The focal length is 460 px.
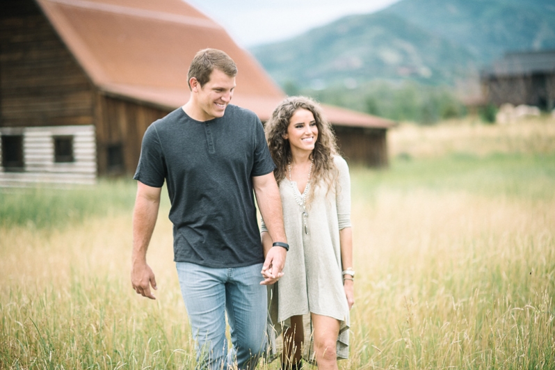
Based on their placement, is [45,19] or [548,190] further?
[45,19]

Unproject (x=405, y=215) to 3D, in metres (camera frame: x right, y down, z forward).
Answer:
(2.49, 0.59, 9.06)

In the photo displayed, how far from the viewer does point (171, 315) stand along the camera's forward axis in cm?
421

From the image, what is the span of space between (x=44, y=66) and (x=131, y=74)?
280 centimetres

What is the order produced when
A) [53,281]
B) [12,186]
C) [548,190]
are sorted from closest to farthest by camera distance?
1. [53,281]
2. [548,190]
3. [12,186]

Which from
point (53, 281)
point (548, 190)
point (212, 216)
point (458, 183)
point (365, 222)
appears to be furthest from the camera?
point (458, 183)

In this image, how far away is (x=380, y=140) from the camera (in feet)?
67.7

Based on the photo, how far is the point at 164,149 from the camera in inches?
108

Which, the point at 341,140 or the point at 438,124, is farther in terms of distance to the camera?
the point at 438,124

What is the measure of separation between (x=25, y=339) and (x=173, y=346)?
106cm

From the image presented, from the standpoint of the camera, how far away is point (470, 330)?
366cm

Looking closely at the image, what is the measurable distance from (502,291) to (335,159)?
2.34 metres

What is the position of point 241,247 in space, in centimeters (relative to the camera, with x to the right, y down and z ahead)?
(-22, 38, 280)

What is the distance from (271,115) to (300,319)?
145cm

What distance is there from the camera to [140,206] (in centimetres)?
281

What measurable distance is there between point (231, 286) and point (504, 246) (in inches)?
162

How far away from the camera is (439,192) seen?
12.3 m

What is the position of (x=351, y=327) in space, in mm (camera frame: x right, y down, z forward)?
(637, 1223, 3996)

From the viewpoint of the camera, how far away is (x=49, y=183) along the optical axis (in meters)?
16.1

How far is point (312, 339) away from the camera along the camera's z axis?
312 cm

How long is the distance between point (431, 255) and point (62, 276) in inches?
173

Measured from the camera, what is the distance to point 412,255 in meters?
5.97

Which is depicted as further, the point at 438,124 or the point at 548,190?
the point at 438,124
